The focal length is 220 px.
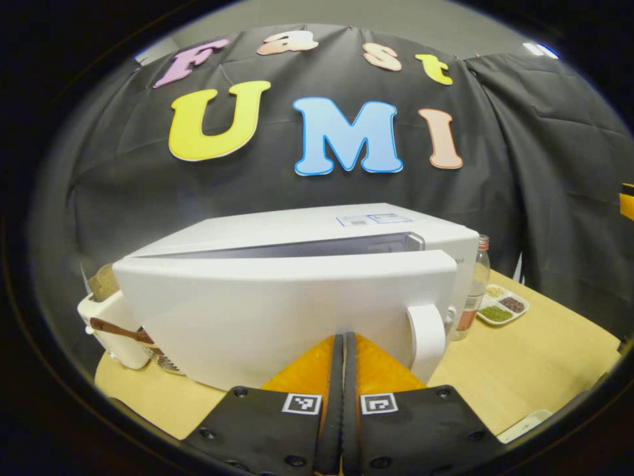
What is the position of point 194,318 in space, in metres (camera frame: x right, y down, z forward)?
(-0.109, 0.077, 0.149)

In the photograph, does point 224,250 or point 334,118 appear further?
point 334,118

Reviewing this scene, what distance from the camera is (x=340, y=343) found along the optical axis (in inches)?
4.96

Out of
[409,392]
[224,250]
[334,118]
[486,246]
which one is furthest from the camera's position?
[334,118]

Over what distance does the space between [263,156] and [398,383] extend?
2.214 feet

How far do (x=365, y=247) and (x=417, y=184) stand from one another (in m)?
0.598

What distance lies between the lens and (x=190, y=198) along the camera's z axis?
57.6 centimetres

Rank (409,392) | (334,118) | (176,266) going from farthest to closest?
(334,118), (176,266), (409,392)

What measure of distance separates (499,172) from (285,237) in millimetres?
966

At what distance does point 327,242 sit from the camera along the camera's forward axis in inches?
7.84

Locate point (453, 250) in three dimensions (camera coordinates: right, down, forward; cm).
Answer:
(14.1, 1.5, 18.6)

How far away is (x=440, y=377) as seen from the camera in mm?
232

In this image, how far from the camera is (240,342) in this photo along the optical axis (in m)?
0.151

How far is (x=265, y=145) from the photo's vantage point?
0.593 metres

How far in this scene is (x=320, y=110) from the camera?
58.7cm

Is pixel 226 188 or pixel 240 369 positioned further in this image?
pixel 226 188

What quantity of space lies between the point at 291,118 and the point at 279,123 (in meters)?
0.044

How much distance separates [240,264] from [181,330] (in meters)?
0.109

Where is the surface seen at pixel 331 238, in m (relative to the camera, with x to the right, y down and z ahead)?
(0.014, 0.000, 0.200)

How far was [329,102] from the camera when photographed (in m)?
0.583

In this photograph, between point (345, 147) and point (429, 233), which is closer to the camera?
point (429, 233)

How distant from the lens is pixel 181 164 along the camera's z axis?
0.541m

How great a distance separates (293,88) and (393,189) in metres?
0.551
